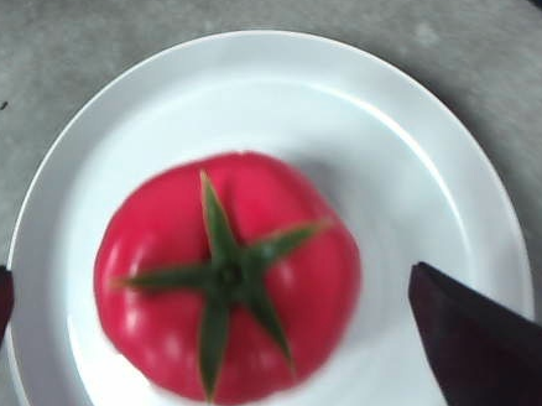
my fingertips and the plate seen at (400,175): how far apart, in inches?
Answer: 4.1 inches
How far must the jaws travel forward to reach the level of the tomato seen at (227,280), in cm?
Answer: 2.5 centimetres
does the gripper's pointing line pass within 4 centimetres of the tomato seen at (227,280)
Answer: yes
